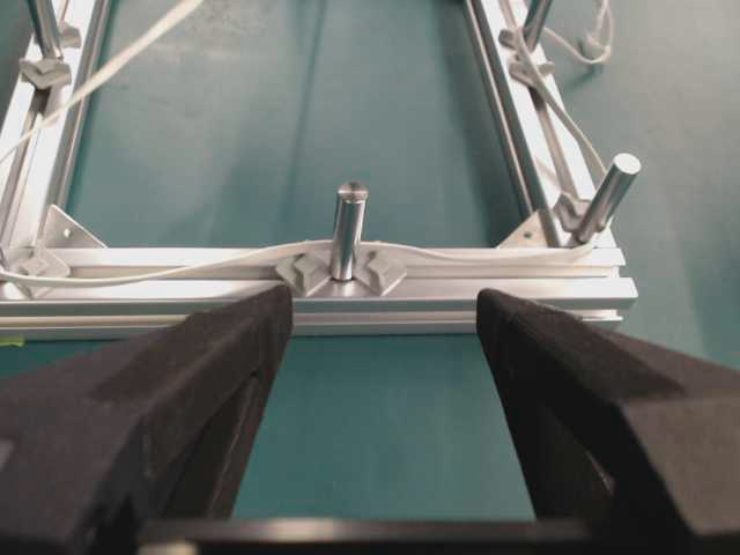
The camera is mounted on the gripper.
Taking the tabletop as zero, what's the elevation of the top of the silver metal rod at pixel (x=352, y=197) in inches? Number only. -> 3.3
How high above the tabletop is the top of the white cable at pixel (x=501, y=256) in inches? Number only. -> 1.5
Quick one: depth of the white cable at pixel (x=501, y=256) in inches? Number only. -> 13.6
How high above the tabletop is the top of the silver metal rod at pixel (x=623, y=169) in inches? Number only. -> 3.3
